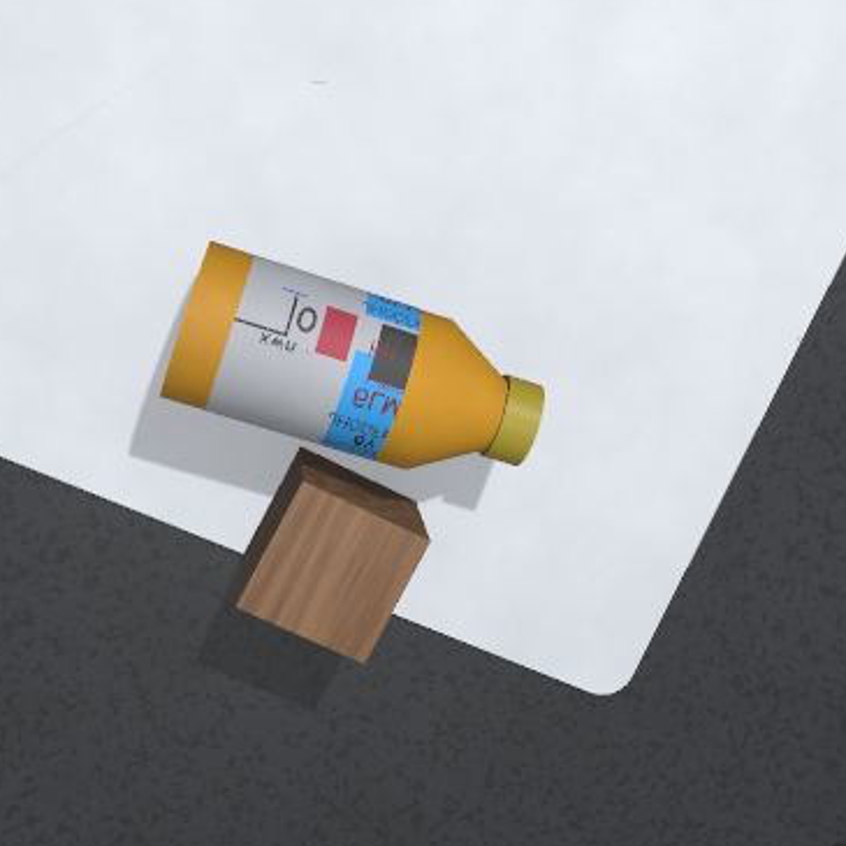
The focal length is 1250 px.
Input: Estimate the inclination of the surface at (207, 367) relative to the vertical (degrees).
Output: Approx. 71°
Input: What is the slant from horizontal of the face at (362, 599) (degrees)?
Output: Approx. 0°
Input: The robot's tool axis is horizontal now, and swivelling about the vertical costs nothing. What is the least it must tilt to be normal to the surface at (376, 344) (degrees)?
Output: Approx. 58°
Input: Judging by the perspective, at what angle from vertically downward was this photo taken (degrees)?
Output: Approx. 14°
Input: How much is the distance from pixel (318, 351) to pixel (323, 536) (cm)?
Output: Approx. 6.4 cm
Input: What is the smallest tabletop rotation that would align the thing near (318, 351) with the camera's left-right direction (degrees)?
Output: Approx. 19°
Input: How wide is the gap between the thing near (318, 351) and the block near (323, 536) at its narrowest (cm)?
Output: Approx. 0.9 cm
